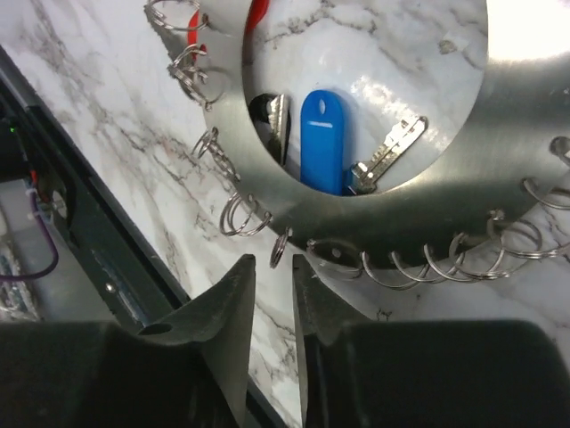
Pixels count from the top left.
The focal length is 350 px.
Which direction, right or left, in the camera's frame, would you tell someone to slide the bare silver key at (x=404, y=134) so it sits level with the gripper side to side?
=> left
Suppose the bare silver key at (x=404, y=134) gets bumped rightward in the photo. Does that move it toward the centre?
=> no
